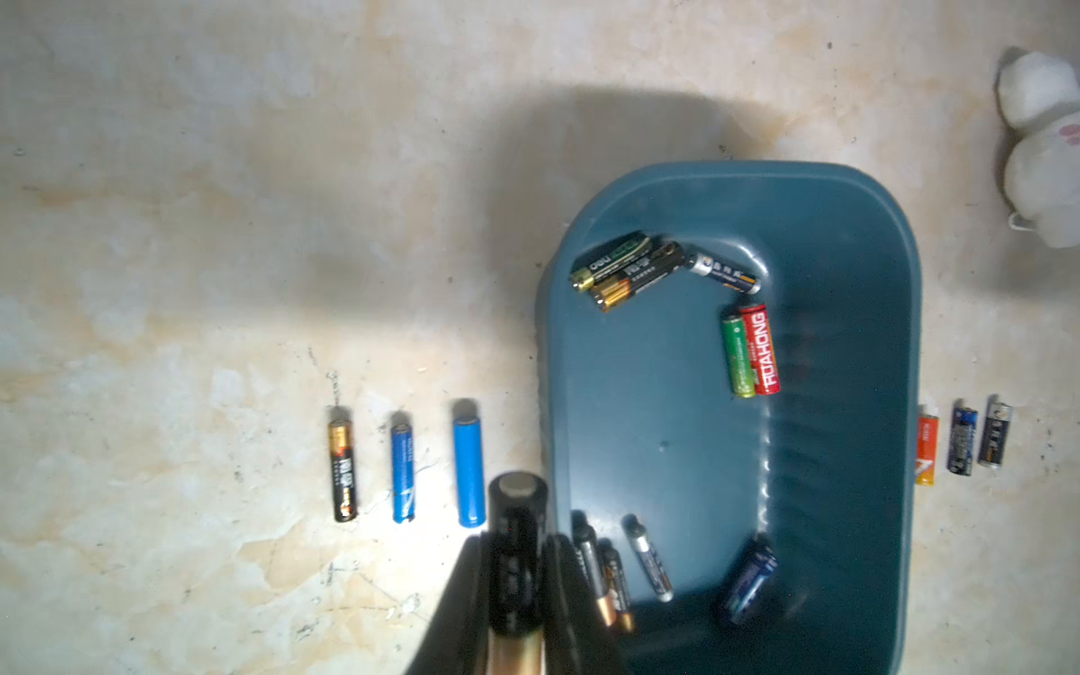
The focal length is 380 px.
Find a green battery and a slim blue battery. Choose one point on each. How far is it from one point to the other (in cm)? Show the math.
Green battery: pixel (733, 329), depth ≈ 20.5 cm
Slim blue battery: pixel (403, 432), depth ≈ 17.5 cm
Gap across the image ≈ 17.5 cm
Depth gap = 20.5 − 17.5 = 3.0 cm
Total distance = √(gap across the image² + depth gap²) = √(17.5² + 3.0²) = 17.8 cm
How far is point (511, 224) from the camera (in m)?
0.185
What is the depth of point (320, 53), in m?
0.162
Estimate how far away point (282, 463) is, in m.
0.173
